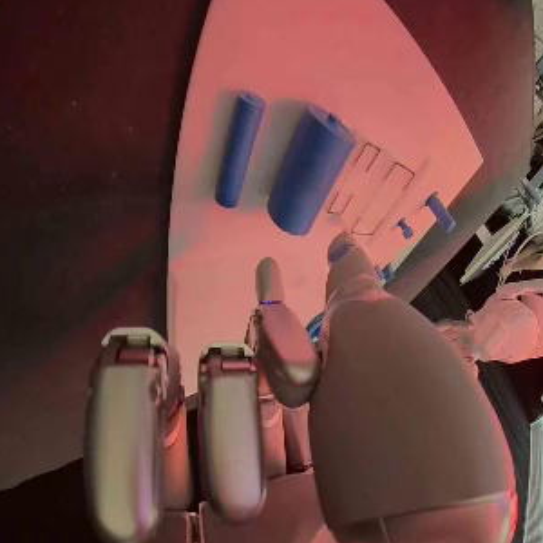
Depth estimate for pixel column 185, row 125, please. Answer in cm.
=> 11.1
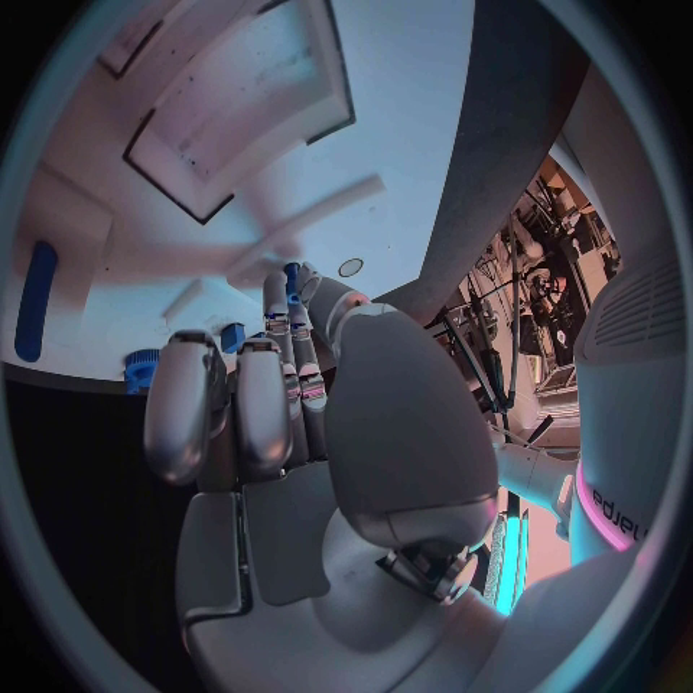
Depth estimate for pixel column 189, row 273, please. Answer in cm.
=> 10.0
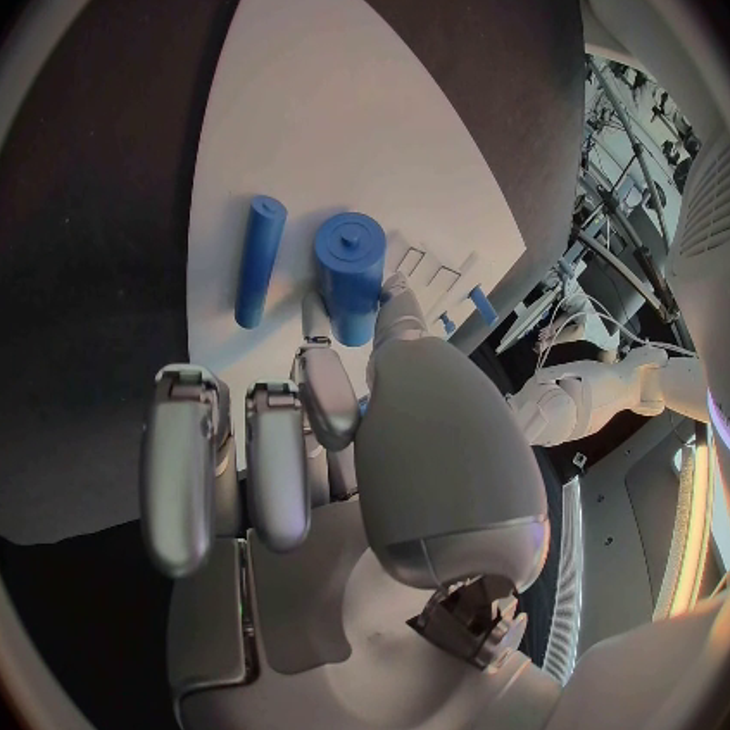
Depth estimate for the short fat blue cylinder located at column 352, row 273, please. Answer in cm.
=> 9.2
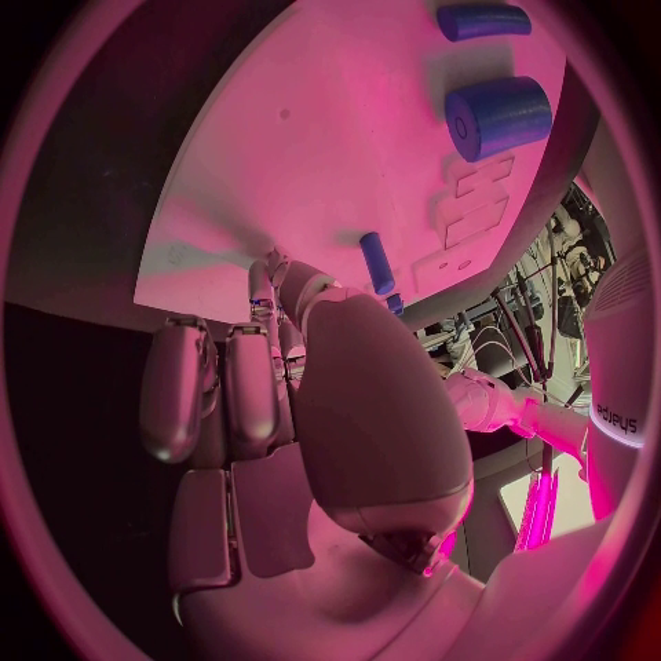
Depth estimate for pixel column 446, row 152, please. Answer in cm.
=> 8.5
